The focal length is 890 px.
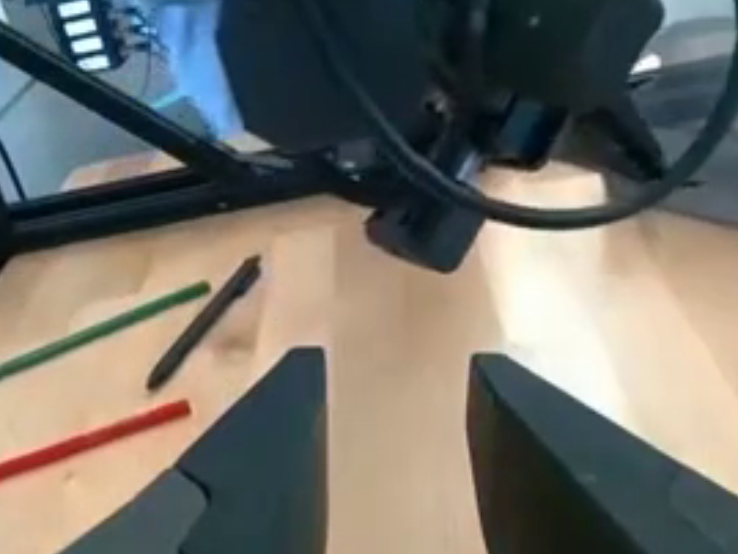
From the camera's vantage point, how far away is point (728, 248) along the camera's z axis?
0.513 meters

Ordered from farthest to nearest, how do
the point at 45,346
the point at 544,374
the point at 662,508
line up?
the point at 45,346
the point at 544,374
the point at 662,508

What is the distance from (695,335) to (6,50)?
0.514m

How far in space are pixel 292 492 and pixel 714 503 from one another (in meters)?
0.032

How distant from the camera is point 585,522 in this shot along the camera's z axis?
73mm

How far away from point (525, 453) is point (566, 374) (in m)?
0.371

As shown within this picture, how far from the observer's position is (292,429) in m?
0.081

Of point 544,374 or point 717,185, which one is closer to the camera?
point 544,374

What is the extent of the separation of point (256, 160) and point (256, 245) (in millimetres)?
106

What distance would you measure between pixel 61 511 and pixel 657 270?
1.124 feet

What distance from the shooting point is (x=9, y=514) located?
43.7 centimetres

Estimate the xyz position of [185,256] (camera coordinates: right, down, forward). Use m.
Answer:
(-0.136, -0.016, 0.649)

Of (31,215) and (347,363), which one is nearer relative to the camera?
(347,363)

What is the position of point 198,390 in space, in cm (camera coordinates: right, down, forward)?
(-9.6, 6.3, 49.8)

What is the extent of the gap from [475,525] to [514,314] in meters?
0.154

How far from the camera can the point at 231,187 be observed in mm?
702

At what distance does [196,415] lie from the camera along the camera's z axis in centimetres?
47.8

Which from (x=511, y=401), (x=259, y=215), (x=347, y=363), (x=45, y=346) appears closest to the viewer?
(x=511, y=401)

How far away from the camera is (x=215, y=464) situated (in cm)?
7.3

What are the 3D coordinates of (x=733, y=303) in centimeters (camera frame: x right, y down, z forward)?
(18.8, 1.3, 46.8)

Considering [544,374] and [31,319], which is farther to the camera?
[31,319]

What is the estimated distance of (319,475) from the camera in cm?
8.5

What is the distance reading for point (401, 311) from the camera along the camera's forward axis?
1.727 ft
